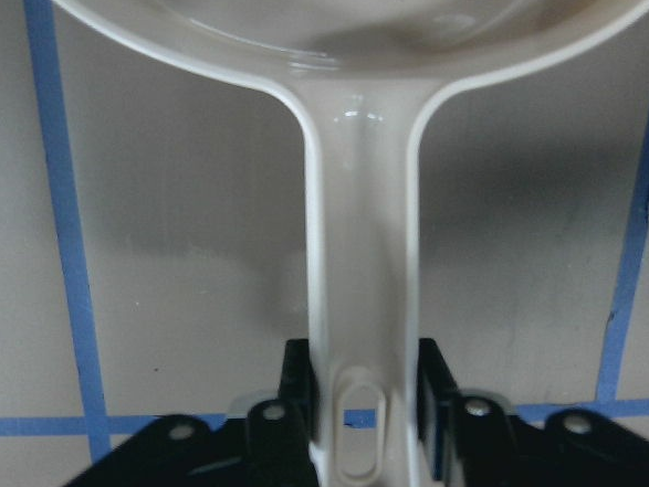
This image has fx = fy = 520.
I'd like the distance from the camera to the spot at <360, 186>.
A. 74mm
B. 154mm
B
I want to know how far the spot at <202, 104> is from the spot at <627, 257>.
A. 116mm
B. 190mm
B
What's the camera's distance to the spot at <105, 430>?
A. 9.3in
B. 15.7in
A
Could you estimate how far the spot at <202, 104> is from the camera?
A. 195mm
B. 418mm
A
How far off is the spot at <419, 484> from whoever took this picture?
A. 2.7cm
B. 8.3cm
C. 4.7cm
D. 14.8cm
D
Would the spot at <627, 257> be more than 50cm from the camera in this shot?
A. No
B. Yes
A
